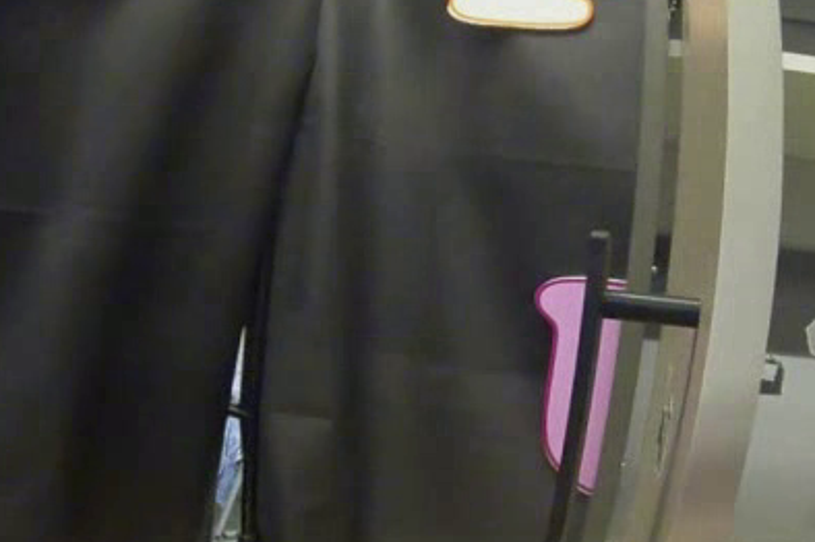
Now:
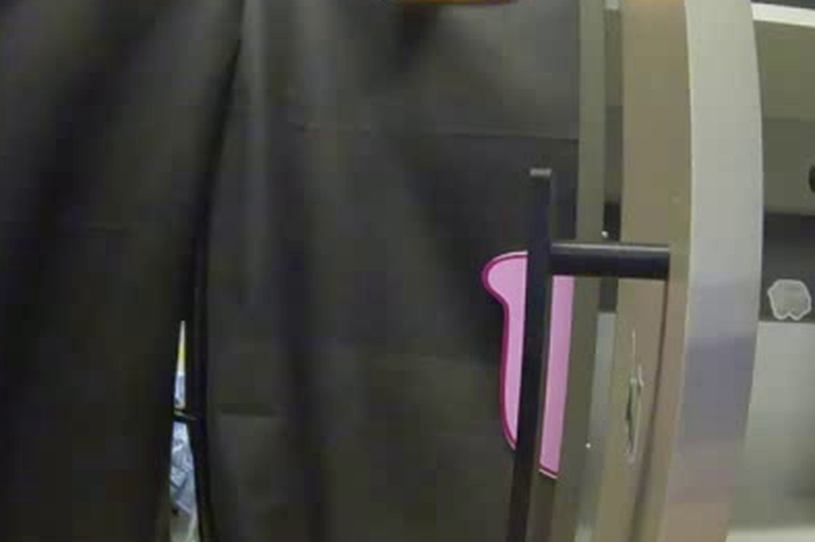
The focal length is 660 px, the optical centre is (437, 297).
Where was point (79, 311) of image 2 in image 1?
[149, 307]
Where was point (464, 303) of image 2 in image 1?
[515, 320]
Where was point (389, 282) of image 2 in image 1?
[445, 297]
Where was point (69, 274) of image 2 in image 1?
[143, 271]
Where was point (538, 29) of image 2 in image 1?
[603, 62]
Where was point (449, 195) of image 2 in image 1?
[507, 217]
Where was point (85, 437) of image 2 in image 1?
[144, 426]
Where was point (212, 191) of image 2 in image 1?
[281, 199]
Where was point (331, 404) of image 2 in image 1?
[379, 410]
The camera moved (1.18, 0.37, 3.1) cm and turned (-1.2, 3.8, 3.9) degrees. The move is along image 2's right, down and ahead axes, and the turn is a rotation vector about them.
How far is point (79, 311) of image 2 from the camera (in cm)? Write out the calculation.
Match in image 1: (149, 307)
Lens distortion: too large to triangulate
Depth ~ 51.3 cm
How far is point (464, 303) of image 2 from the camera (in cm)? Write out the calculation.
Match in image 1: (515, 320)
Lens distortion: small
Corrected for the turn = (515, 320) rotated by (1.2, -3.8, -3.9) degrees = (472, 302)
Disparity in x = 472 - 464 = 8 px, too small to triangulate
Depth ~ 75.1 cm
